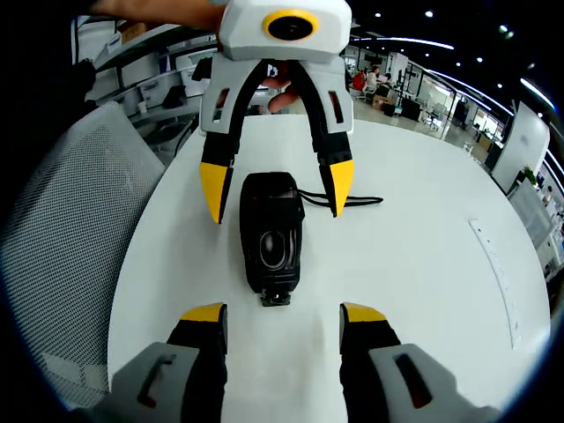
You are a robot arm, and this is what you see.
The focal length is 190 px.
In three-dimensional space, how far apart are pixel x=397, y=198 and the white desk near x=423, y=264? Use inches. About 4.6 inches.
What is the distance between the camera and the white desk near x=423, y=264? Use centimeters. About 17.7 centimeters.
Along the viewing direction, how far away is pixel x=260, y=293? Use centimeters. About 15.1 centimeters.
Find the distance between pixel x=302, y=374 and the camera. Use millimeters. About 110 millimeters.
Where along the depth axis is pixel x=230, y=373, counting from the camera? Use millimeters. About 107 millimeters.
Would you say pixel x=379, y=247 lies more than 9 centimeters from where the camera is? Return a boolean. True
